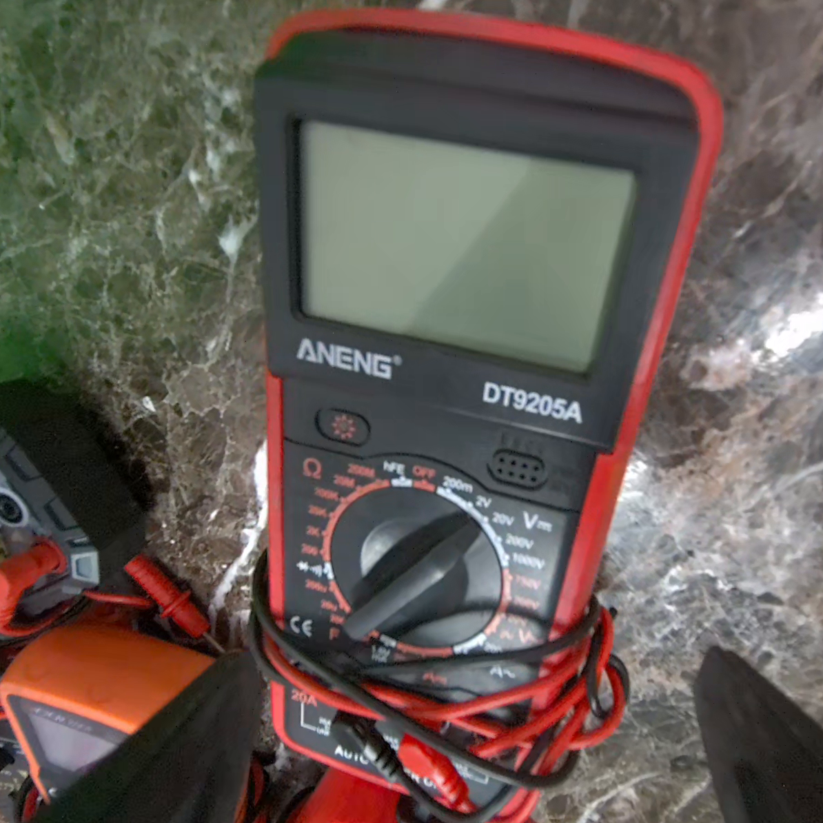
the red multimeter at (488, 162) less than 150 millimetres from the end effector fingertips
yes

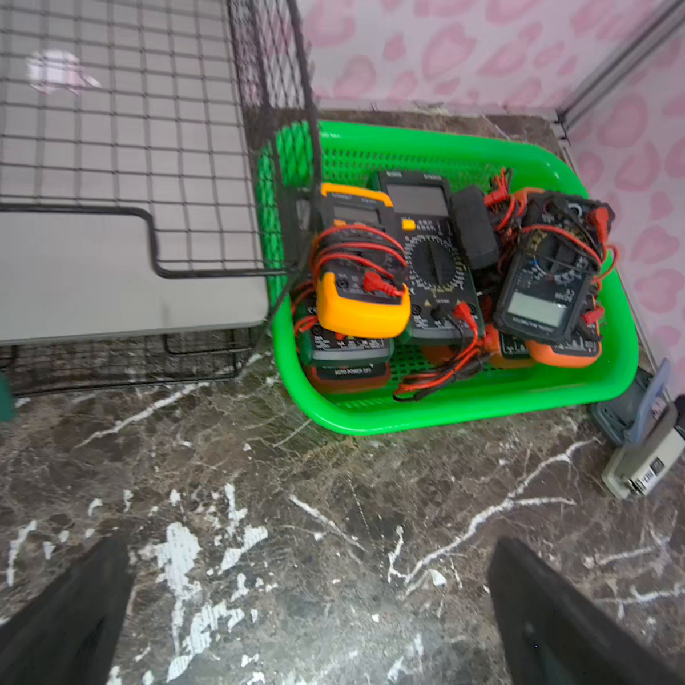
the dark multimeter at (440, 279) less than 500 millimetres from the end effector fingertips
yes

